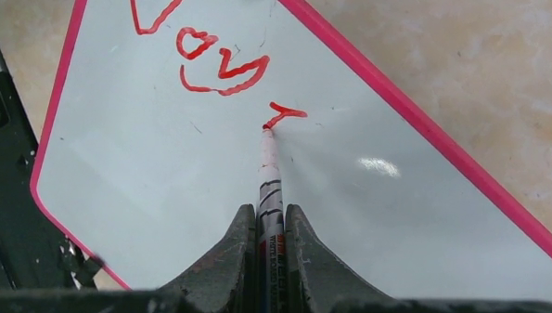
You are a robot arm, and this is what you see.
Comparing the surface at x=33, y=155 with the surface at x=57, y=142, the nearer to the camera is the surface at x=57, y=142.
Relative to the camera, the surface at x=501, y=35 sits at a depth of 377 mm.
The camera is separated from the surface at x=70, y=8 by 382 mm.
Checking the surface at x=34, y=9 against the surface at x=402, y=246, the farther from the camera turns out to be the surface at x=34, y=9.
As far as I can tell, the surface at x=446, y=228 is 172 mm from the camera.
Taking depth into account, the surface at x=446, y=228 and the surface at x=402, y=246 are 25 mm apart.
Going straight from the surface at x=501, y=35 to the surface at x=33, y=155 covers 455 mm.
